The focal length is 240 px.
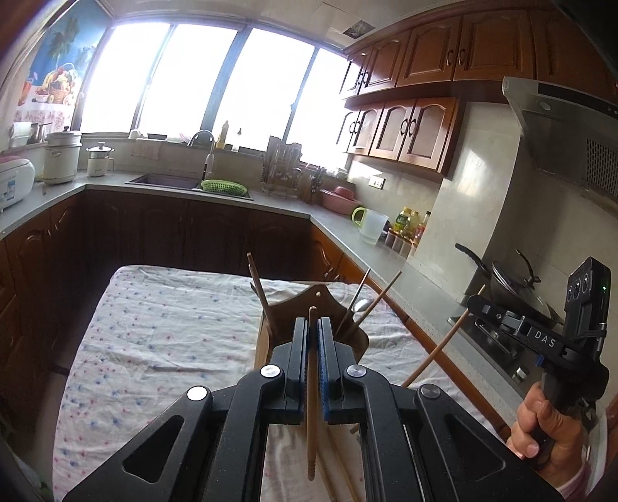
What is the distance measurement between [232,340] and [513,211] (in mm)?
1008

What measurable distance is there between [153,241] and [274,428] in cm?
122.7

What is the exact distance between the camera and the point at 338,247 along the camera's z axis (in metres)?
1.07

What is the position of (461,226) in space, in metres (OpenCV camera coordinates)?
(0.598, -0.150, 0.815)

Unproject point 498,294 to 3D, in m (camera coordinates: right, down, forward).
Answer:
(0.570, 0.093, 0.565)

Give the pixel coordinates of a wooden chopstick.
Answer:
[311, 409]

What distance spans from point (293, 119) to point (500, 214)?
169.1 centimetres

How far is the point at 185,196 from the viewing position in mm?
1074

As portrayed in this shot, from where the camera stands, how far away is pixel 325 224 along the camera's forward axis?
1.25 m

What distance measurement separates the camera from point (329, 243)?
1.15 meters

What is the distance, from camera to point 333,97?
5.420 feet

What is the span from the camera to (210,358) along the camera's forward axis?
0.35 meters

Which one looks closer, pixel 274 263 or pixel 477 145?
pixel 477 145

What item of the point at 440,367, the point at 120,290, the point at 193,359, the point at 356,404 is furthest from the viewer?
the point at 440,367

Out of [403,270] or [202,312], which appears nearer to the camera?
[202,312]

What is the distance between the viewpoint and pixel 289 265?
4.817ft

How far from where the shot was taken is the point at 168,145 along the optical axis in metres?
1.29

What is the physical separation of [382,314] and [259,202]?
950 millimetres

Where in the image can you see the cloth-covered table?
(162, 328)

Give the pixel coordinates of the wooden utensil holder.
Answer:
(309, 308)
